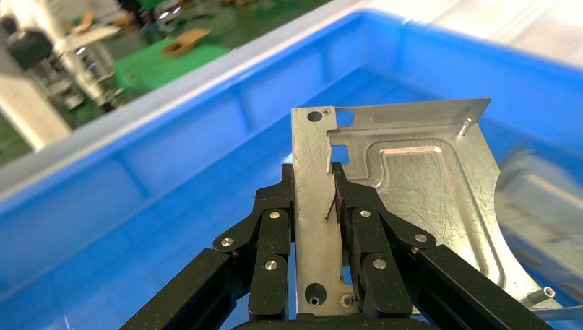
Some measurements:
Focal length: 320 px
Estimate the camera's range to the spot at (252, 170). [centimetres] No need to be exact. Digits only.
34
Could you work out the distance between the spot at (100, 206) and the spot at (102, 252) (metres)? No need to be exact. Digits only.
0.04
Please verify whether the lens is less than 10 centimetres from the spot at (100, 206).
No.
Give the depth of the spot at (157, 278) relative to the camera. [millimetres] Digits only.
265
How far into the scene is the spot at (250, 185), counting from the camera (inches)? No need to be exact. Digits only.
13
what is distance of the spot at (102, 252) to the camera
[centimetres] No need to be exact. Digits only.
29
